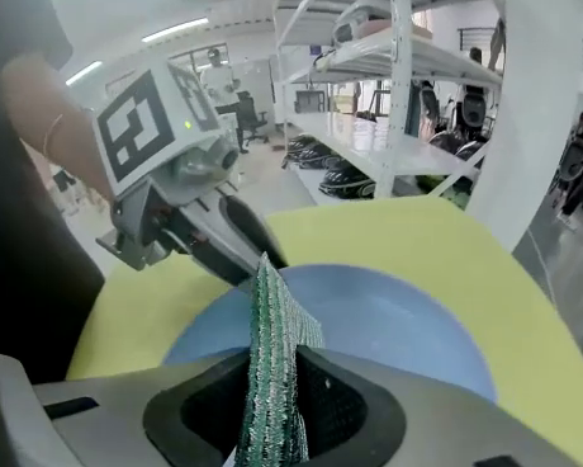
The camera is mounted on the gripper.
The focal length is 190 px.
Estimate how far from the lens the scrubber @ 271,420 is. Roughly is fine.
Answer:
Approximately 6 cm
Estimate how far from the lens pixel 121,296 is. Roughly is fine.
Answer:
Approximately 19 cm
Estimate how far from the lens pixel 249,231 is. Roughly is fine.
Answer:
Approximately 19 cm
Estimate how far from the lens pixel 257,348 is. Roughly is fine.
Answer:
Approximately 8 cm
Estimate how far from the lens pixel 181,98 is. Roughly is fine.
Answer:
Approximately 9 cm
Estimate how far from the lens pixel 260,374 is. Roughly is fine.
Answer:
Approximately 7 cm
